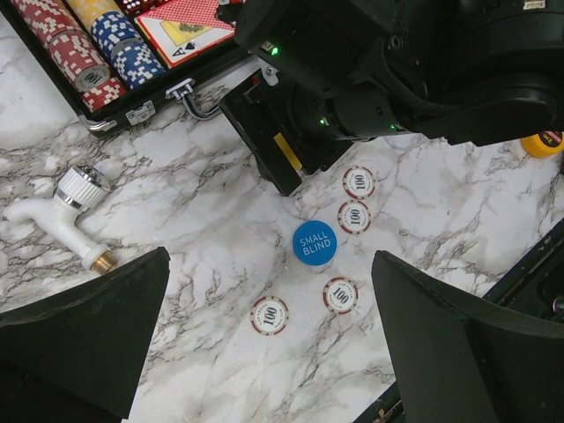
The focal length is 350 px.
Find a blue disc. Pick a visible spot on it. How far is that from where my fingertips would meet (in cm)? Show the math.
Where the fingertips would meet: pixel (269, 259), depth ≈ 14.9 cm
Blue disc: pixel (314, 242), depth ≈ 38.2 cm
Ahead = object depth − fingertip depth = 38.2 − 14.9 = 23.3 cm
Right of the fingertips ≈ 3.9 cm
Down from the fingertips ≈ 1.1 cm
Total distance = √(ahead² + right² + down²) = √(23.3² + 3.9² + 1.1²) = 23.6 cm
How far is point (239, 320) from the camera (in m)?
0.36
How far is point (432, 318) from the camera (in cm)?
9.1
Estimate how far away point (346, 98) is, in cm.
21.2
